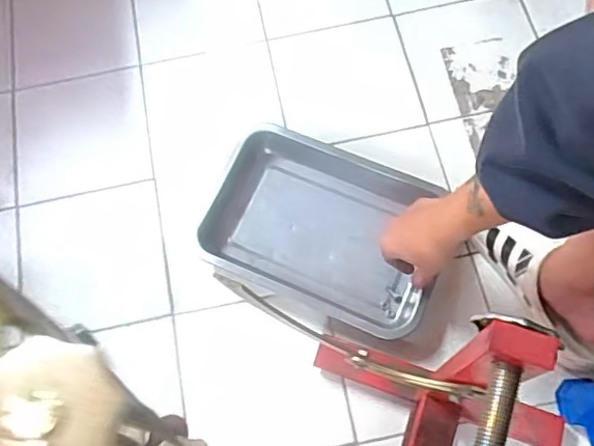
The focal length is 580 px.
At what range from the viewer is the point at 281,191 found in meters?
0.835

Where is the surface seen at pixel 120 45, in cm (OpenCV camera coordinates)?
(-29.7, -29.9, 97.6)

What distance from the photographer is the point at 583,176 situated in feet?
1.310

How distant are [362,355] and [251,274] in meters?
0.264

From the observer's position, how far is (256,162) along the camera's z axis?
848mm

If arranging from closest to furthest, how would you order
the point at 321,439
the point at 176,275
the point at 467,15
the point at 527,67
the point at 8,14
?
1. the point at 527,67
2. the point at 321,439
3. the point at 176,275
4. the point at 467,15
5. the point at 8,14

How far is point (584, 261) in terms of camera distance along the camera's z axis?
61.1 centimetres

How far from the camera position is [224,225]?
0.811m

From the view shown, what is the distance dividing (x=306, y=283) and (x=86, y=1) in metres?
0.667

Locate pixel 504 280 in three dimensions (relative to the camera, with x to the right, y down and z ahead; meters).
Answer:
(0.268, 0.074, 0.750)

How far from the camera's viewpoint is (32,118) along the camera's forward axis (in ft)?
3.136

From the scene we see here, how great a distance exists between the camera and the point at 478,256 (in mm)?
773

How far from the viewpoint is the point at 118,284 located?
81.3cm

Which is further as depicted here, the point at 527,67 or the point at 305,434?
the point at 305,434

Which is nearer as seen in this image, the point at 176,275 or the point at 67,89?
the point at 176,275

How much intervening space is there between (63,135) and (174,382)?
0.449 metres

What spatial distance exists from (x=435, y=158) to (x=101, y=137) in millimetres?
522

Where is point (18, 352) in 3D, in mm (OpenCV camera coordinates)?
(-59, 27, 123)

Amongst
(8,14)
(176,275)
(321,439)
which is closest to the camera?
(321,439)

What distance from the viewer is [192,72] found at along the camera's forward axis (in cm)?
94.1

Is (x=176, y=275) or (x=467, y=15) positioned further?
(x=467, y=15)

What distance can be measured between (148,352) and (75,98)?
460mm

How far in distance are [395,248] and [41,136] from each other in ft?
2.034
